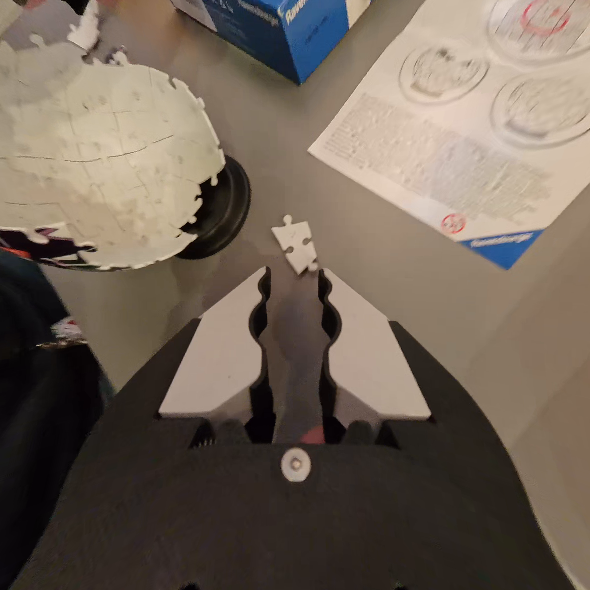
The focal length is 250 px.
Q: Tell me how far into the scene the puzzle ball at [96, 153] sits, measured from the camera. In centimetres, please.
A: 17.6 centimetres
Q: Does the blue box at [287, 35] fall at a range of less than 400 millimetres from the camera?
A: yes
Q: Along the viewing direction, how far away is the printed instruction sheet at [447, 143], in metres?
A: 0.154 metres
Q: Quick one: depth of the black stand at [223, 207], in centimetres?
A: 18.1 centimetres
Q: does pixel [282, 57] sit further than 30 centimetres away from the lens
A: no
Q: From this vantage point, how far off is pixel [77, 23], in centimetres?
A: 30.0 centimetres
